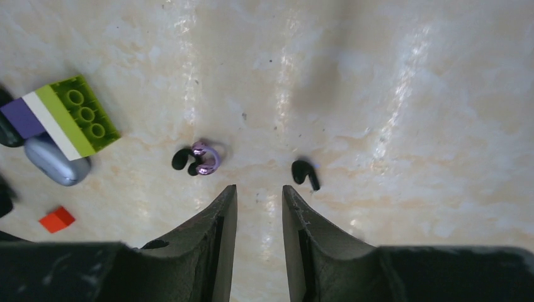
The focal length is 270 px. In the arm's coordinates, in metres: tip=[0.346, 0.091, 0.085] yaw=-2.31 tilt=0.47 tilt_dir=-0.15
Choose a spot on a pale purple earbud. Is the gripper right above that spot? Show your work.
Pale purple earbud: pixel (205, 157)
Going straight down, the gripper lands at: (286, 138)
Offset right in the picture ≈ -0.069 m
Offset up in the picture ≈ -0.025 m
Picture right, in the arm's axes = (cos(yaw), sin(yaw)) = (cos(-2.31), sin(-2.31)) = (-0.674, -0.739)
Picture up, in the arm's axes = (-sin(yaw), cos(yaw)) = (0.739, -0.674)
Move = offset right * picture right + offset up * picture up = -0.069 * (-0.674, -0.739) + (-0.025) * (0.739, -0.674) = (0.028, 0.068) m
Target = tip + move = (0.346, 0.091) + (0.028, 0.068) = (0.374, 0.159) m
Length of the move = sqrt(0.028^2 + 0.068^2) = 0.074 m
Lined up (within 0.02 m)? 0.074 >= 0.02, so no
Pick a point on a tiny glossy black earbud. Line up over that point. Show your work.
Tiny glossy black earbud: pixel (305, 173)
Going straight down, the gripper lands at: (286, 138)
Offset right in the picture ≈ 0.017 m
Offset up in the picture ≈ -0.024 m
Picture right, in the arm's axes = (cos(yaw), sin(yaw)) = (cos(-2.31), sin(-2.31)) = (-0.674, -0.739)
Picture up, in the arm's axes = (-sin(yaw), cos(yaw)) = (0.739, -0.674)
Move = offset right * picture right + offset up * picture up = 0.017 * (-0.674, -0.739) + (-0.024) * (0.739, -0.674) = (-0.029, 0.004) m
Target = tip + move = (0.346, 0.091) + (-0.029, 0.004) = (0.317, 0.095) m
Length of the move = sqrt((-0.029)^2 + 0.004^2) = 0.029 m
Lined up before moving (within 0.02 m)? 0.029 >= 0.02, so no
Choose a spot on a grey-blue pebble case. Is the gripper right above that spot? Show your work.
Grey-blue pebble case: pixel (55, 164)
Going straight down, the gripper lands at: (286, 138)
Offset right in the picture ≈ -0.228 m
Offset up in the picture ≈ -0.050 m
Picture right, in the arm's axes = (cos(yaw), sin(yaw)) = (cos(-2.31), sin(-2.31)) = (-0.674, -0.739)
Picture up, in the arm's axes = (-sin(yaw), cos(yaw)) = (0.739, -0.674)
Move = offset right * picture right + offset up * picture up = -0.228 * (-0.674, -0.739) + (-0.050) * (0.739, -0.674) = (0.117, 0.202) m
Target = tip + move = (0.346, 0.091) + (0.117, 0.202) = (0.463, 0.293) m
Length of the move = sqrt(0.117^2 + 0.202^2) = 0.233 m
Lined up (within 0.02 m)? 0.233 >= 0.02, so no
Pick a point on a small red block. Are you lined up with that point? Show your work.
Small red block: pixel (57, 219)
Going straight down, the gripper lands at: (286, 138)
Offset right in the picture ≈ -0.297 m
Offset up in the picture ≈ -0.155 m
Picture right, in the arm's axes = (cos(yaw), sin(yaw)) = (cos(-2.31), sin(-2.31)) = (-0.674, -0.739)
Picture up, in the arm's axes = (-sin(yaw), cos(yaw)) = (0.739, -0.674)
Move = offset right * picture right + offset up * picture up = -0.297 * (-0.674, -0.739) + (-0.155) * (0.739, -0.674) = (0.086, 0.324) m
Target = tip + move = (0.346, 0.091) + (0.086, 0.324) = (0.432, 0.415) m
Length of the move = sqrt(0.086^2 + 0.324^2) = 0.335 m
Lined up (within 0.02 m)? 0.335 >= 0.02, so no
